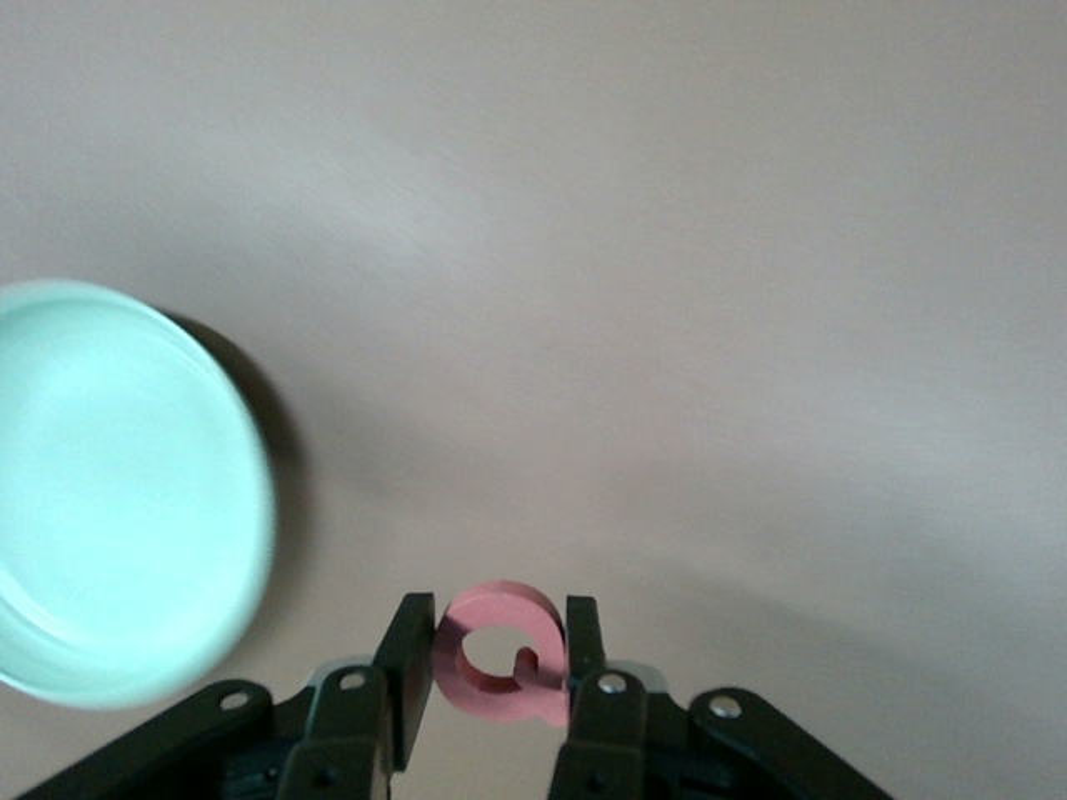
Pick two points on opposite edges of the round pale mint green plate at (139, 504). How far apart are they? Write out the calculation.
True size ≈ 18.9 cm
Edges: (136, 302), (136, 704)
Size in the image = 704 - 302 = 402 px
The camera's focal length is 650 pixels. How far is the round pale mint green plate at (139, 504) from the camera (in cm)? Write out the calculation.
Distance = focal length * true size / size in the image = 650 * 18.9 / 402 = 30.6 cm
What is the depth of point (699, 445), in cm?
29.2
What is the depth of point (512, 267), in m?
0.30
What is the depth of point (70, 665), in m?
0.32
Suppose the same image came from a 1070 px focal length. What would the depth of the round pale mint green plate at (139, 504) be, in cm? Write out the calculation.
Distance = focal length * true size / size in the image = 1070 * 18.9 / 402 = 50.3 cm
